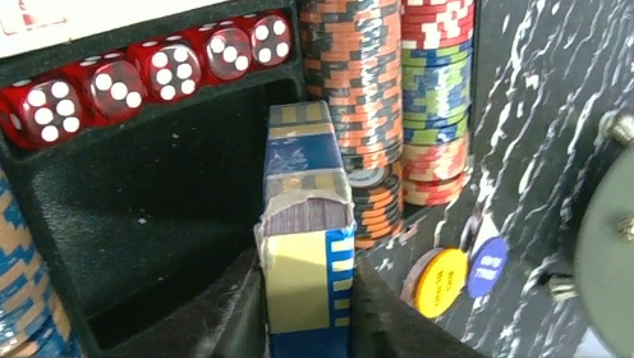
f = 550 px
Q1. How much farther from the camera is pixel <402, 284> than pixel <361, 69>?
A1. 151 millimeters.

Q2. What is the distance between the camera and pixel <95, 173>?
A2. 179 millimeters.

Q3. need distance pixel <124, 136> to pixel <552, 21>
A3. 300 millimeters.

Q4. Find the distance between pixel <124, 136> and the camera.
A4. 182 millimeters.

